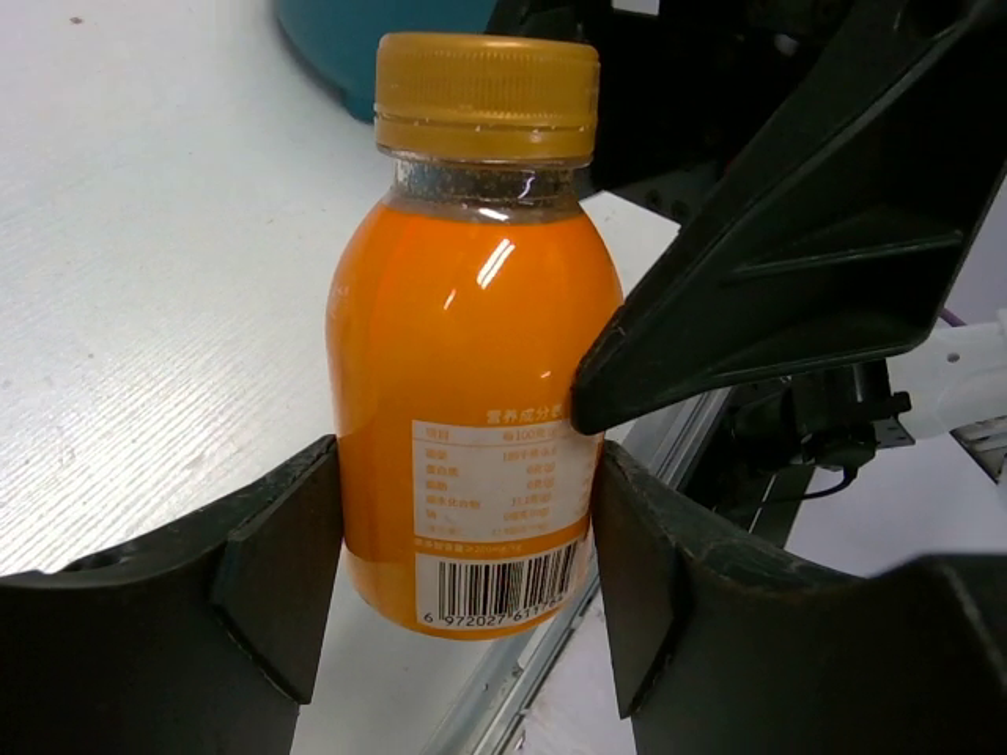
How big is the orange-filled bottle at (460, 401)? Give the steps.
True size: about 11.1 cm
Endpoints: (430, 633), (509, 37)
Apparent size = sqrt((509 - 430)^2 + (633 - 37)^2) = 601 px
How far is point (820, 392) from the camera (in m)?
0.437
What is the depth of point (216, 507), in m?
0.099
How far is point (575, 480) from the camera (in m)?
0.121
